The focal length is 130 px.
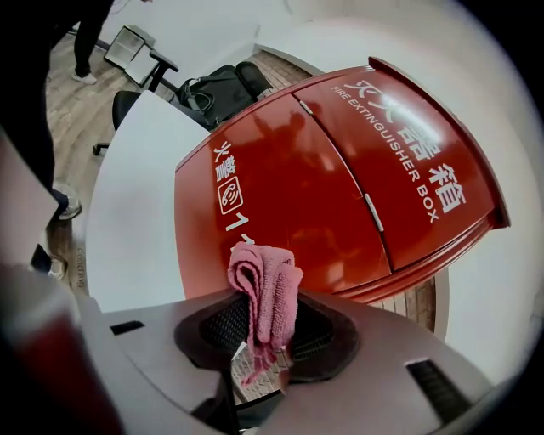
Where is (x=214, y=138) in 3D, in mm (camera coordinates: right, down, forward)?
(-102, -163, 210)

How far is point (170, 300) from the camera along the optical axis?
18.1 cm

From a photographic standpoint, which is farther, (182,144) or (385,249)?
(182,144)

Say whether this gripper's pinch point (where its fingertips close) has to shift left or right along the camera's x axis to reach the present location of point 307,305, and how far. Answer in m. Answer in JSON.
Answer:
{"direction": "right", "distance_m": 0.031}

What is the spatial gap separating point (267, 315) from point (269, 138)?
19.6cm

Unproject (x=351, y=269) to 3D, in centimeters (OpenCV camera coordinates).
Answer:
(7.5, 4.1, 9.9)

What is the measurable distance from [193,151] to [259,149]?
178 mm

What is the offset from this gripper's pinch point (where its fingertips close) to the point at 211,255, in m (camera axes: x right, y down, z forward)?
(-0.071, -0.009, 0.061)

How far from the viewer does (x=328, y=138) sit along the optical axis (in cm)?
12.4

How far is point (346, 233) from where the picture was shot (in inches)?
4.19

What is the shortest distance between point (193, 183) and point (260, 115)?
6.50 inches

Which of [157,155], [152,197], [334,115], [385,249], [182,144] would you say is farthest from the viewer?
[182,144]

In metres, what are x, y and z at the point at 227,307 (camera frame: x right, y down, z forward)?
(-0.024, 0.051, 0.067)

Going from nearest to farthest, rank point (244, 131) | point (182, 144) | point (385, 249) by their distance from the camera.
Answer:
1. point (385, 249)
2. point (244, 131)
3. point (182, 144)

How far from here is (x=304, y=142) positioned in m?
0.14

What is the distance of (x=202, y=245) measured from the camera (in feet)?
0.58

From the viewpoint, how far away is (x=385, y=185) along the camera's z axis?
9.4cm

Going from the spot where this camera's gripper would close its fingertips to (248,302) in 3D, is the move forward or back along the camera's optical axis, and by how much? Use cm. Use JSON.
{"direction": "back", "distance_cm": 2.1}

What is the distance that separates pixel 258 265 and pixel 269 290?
19 mm

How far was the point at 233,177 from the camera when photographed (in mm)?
171

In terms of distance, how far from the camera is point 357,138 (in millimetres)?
110

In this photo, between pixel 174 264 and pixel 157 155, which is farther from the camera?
pixel 157 155

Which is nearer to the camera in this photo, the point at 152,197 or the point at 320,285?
the point at 320,285

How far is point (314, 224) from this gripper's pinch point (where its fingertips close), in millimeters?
75

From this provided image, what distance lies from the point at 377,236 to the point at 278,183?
11.3 cm

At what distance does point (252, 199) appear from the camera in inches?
6.01

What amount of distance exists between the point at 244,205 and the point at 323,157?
0.11 metres
